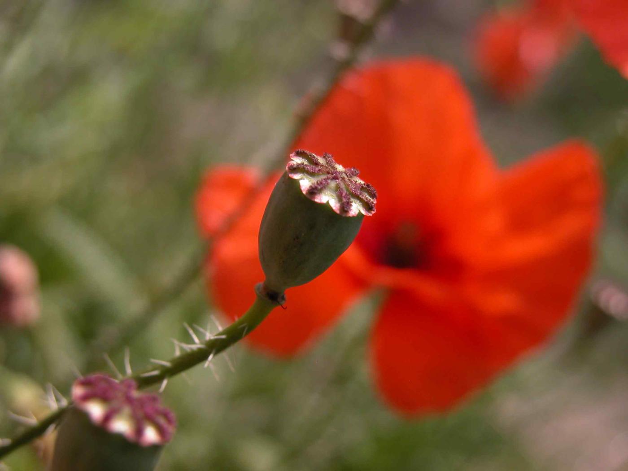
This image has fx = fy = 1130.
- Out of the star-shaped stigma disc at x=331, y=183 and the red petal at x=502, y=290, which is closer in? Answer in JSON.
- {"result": "star-shaped stigma disc"}
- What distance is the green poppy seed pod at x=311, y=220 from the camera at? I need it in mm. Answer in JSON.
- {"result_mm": 109}
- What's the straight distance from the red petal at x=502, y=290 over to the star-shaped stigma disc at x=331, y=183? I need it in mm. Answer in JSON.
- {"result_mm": 111}
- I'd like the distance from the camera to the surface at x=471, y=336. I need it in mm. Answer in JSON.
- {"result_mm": 210}
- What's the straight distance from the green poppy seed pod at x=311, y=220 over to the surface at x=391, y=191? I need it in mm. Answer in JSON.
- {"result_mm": 99}
